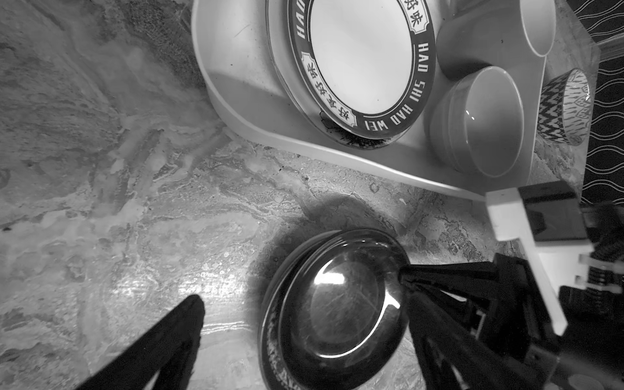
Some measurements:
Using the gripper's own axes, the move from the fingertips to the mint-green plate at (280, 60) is 20 mm to the left, 92 mm up and 145 mm forward.
